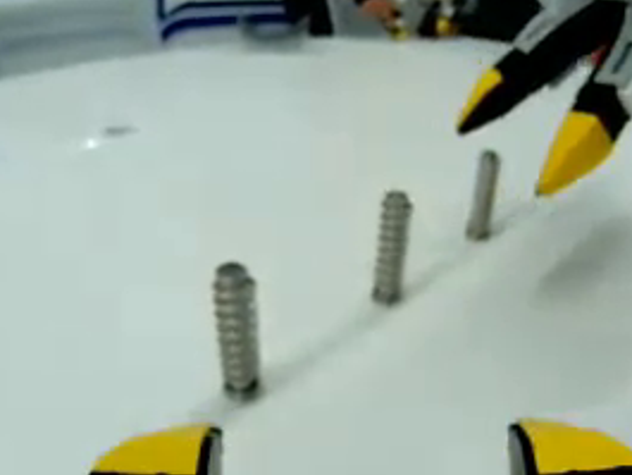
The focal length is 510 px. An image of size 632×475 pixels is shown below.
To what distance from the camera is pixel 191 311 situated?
24.9 cm

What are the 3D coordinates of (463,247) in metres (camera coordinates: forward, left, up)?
(0.313, -0.094, -0.007)

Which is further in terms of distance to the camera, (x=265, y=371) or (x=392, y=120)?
(x=392, y=120)

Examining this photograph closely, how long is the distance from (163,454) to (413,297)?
7.55 inches

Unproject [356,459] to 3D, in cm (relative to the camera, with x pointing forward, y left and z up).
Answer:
(17.2, -1.3, -8.1)

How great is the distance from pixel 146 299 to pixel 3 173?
26.3 cm

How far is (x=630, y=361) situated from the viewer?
8.26 inches

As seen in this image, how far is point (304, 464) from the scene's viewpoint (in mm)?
170

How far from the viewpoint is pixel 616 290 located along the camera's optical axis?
26.7 cm

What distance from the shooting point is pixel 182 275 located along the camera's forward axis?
0.28m

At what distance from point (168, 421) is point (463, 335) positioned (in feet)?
0.46

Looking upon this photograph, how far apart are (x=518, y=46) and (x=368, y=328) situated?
0.20 metres

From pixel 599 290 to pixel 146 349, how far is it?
251 mm

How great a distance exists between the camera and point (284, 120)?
1.853 ft

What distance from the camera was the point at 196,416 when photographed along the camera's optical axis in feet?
0.62

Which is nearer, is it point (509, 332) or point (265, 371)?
point (265, 371)

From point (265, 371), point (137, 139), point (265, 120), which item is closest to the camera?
point (265, 371)

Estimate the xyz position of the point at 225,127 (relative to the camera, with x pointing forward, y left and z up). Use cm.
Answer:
(53.3, 9.9, 11.7)

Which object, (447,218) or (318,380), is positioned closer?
(318,380)

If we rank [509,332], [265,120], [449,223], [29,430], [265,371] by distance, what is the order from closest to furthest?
[29,430] < [265,371] < [509,332] < [449,223] < [265,120]

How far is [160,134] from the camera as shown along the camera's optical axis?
1.651 ft

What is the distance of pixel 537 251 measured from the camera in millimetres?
308

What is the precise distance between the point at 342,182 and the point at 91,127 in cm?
31.7
